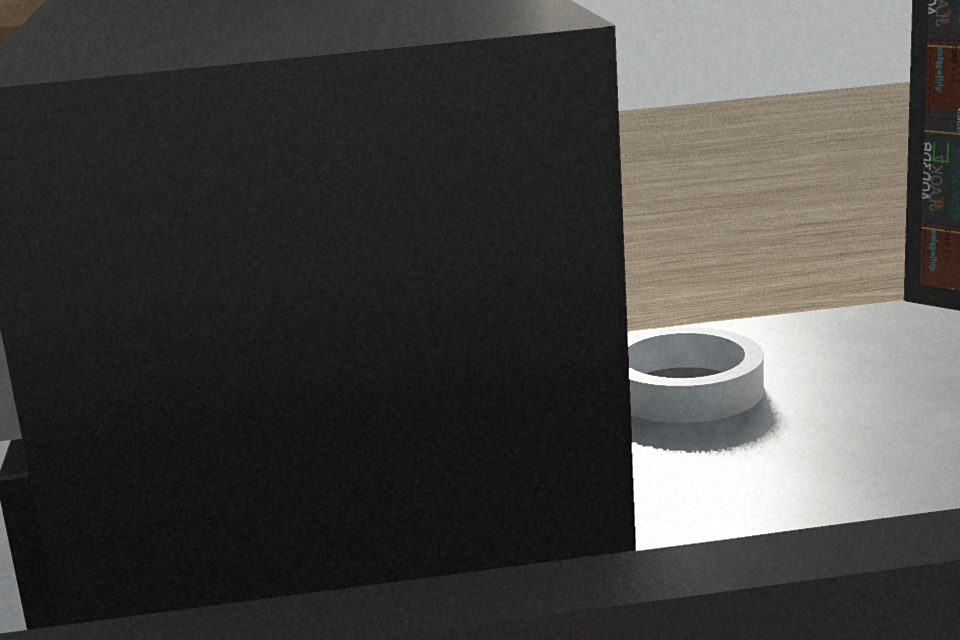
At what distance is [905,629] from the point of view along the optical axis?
29.1cm

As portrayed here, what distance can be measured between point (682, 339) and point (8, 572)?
436 millimetres

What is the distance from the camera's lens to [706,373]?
3.077ft

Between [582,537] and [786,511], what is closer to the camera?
[582,537]

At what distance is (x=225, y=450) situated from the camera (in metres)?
0.399

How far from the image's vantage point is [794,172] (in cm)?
444.8

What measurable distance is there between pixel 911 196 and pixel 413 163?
45.6cm

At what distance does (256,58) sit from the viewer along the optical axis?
37.0cm

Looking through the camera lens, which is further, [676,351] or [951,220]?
[676,351]

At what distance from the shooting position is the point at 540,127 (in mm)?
383

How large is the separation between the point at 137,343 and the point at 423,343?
0.076 m

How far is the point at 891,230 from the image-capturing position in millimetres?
3837

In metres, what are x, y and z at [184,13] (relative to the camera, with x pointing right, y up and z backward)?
(-0.094, 0.098, -0.466)

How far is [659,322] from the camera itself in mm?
3321

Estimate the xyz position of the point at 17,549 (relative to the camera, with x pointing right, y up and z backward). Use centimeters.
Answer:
(-13.0, -6.5, -41.1)

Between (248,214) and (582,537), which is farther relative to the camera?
(582,537)

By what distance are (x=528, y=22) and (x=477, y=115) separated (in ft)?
0.116

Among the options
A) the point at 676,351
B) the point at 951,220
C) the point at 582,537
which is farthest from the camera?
the point at 676,351

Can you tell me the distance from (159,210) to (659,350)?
23.85 inches

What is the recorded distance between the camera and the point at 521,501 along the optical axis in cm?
41.8

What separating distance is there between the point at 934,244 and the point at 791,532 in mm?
502

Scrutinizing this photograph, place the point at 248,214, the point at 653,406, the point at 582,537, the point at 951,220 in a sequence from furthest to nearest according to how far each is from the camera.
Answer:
the point at 653,406 > the point at 951,220 > the point at 582,537 > the point at 248,214

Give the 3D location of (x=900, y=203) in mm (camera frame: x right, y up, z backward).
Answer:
(1170, 324, -4061)
